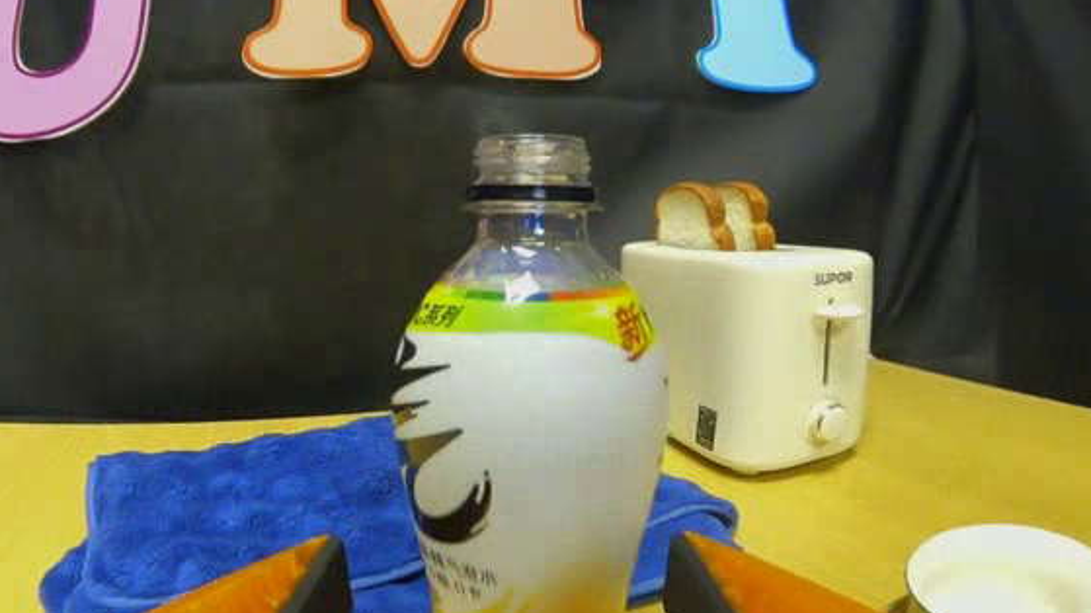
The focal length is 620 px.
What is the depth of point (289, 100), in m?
0.57
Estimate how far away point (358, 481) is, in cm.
29.7
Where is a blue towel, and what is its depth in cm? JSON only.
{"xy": [196, 512], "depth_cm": 26.3}
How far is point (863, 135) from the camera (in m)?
0.77
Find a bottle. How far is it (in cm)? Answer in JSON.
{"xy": [535, 366], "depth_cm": 11.8}
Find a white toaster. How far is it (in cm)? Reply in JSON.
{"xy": [760, 311], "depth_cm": 38.8}
